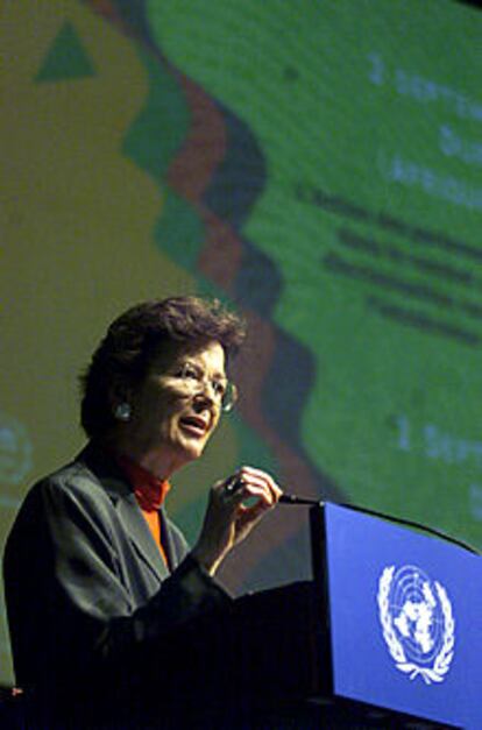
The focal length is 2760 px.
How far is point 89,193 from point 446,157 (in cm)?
137

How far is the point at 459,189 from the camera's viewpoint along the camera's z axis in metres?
6.81

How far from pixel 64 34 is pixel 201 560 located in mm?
2572

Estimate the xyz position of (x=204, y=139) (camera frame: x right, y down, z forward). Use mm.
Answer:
(-81, -497, 6062)

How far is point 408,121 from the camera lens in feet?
22.0

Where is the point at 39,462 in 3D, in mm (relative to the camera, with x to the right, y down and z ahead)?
(-387, 187, 5274)

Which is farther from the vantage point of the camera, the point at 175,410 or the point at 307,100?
the point at 307,100

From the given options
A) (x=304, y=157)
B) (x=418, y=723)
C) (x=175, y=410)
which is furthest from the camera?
(x=304, y=157)

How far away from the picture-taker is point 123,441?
13.1ft

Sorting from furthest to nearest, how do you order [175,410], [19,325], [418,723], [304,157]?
[304,157]
[19,325]
[175,410]
[418,723]

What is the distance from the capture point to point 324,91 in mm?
6497

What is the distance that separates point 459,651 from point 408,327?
3.02 m

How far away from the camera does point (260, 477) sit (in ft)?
11.3

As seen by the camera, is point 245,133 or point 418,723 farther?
point 245,133

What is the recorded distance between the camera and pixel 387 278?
21.1 feet

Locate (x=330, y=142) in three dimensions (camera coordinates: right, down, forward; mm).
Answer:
(208, -520, 6447)

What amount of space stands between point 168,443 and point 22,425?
1.36m

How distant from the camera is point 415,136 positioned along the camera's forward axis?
22.0 feet

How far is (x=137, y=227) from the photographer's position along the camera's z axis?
5823 millimetres

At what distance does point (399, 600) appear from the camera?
335 cm

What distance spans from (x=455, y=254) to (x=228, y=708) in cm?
361

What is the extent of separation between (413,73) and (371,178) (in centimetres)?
43

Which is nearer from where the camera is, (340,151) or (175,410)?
(175,410)
